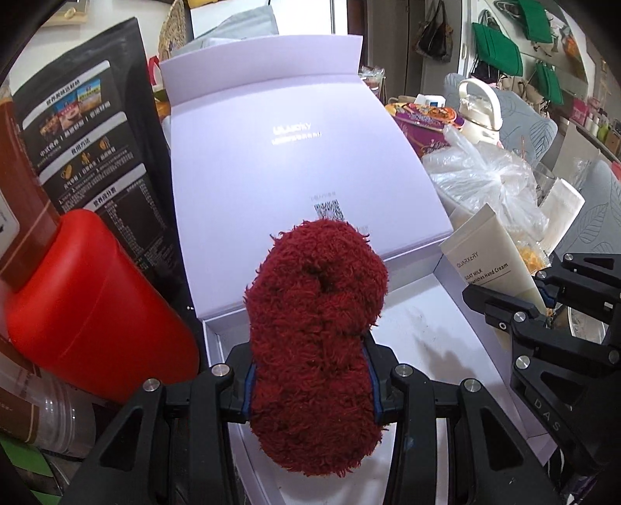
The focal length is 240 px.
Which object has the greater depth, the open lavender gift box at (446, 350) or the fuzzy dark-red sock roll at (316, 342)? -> The open lavender gift box
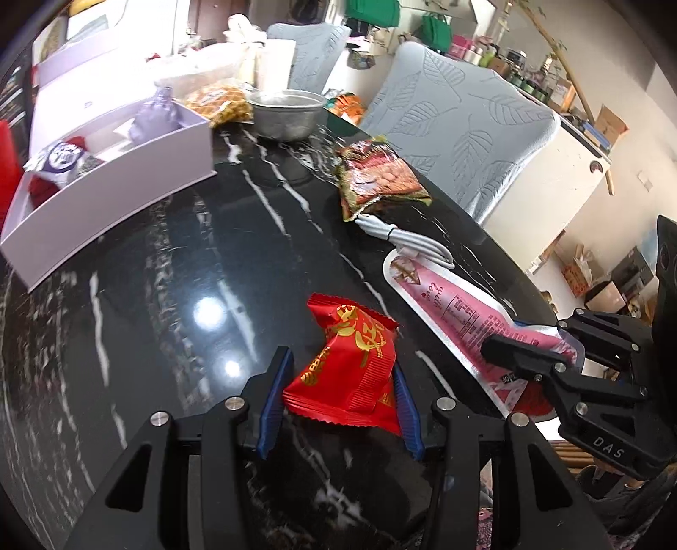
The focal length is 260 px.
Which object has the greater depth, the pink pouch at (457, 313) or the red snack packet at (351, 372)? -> The pink pouch
